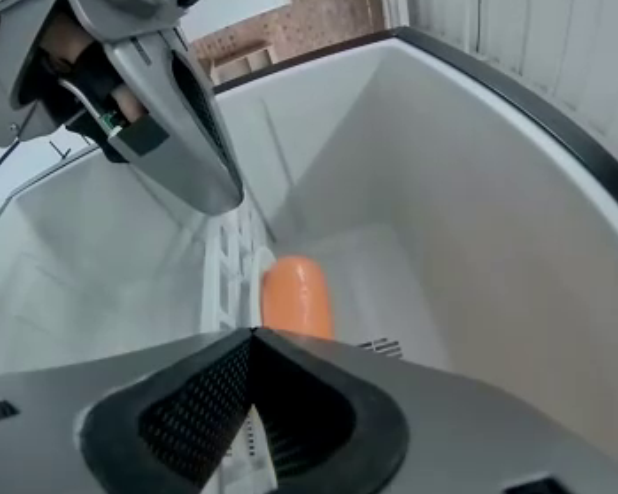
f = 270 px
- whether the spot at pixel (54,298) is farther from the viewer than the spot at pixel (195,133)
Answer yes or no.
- Yes.
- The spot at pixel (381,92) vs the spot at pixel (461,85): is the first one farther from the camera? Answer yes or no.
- Yes.
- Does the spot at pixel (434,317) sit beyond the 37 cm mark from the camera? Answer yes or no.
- No.
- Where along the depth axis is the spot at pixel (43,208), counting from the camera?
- Roughly 19.0 cm.
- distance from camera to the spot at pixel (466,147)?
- Roughly 14.4 cm.
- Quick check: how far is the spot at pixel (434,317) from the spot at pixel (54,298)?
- Roughly 40.7 cm.
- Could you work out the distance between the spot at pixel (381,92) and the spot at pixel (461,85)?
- Roughly 7.8 cm.
